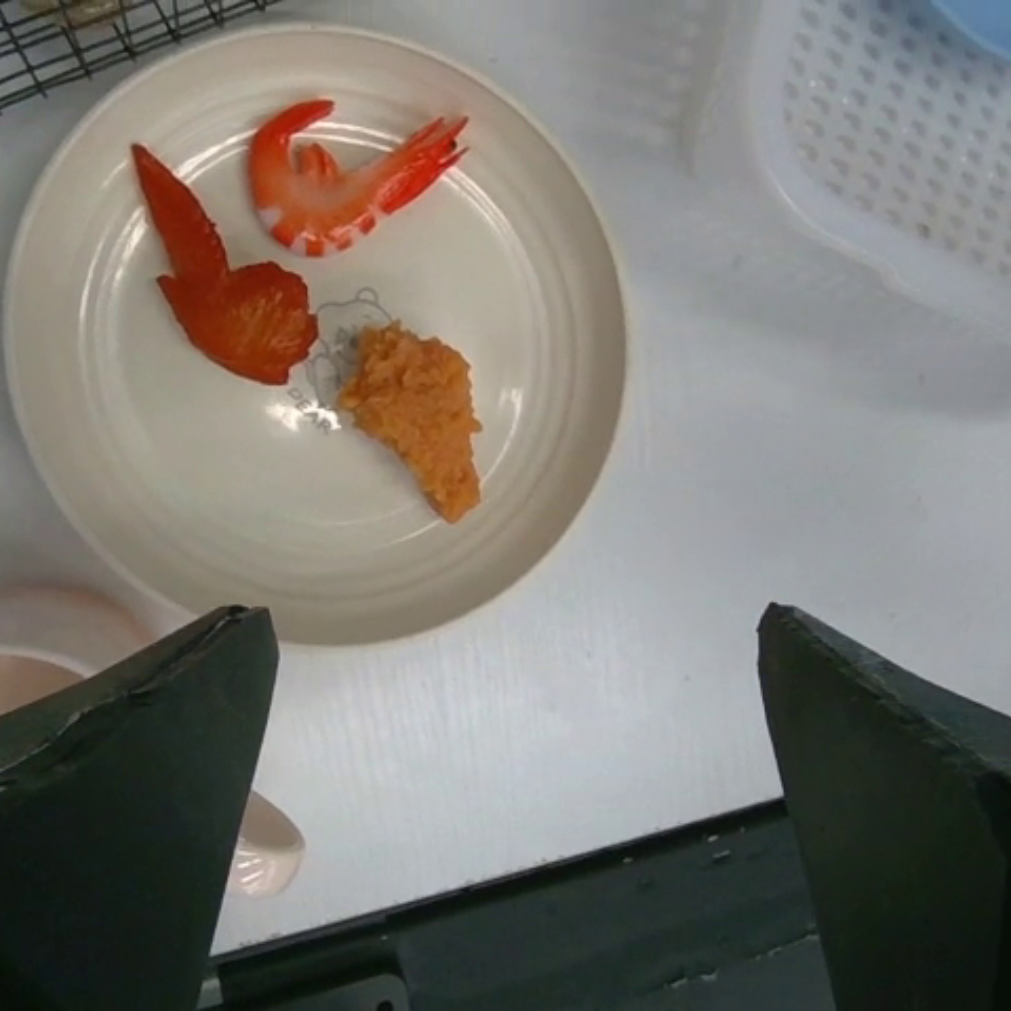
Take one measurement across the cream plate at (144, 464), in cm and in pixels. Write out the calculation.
Real size ~ 20.2 cm
Edges: (17, 235), (617, 427)
Apparent size = sqrt((617 - 17)**2 + (427 - 235)**2) = 630 px
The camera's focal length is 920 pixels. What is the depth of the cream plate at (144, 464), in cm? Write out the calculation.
Depth = focal length * real size / apparent size = 920 * 20.2 / 630 = 29.5 cm
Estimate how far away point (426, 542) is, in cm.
33.4
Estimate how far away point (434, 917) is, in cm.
35.4
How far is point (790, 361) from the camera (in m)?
0.373
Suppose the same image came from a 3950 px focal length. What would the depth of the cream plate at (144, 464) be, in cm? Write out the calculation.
Depth = focal length * real size / apparent size = 3950 * 20.2 / 630 = 126.7 cm
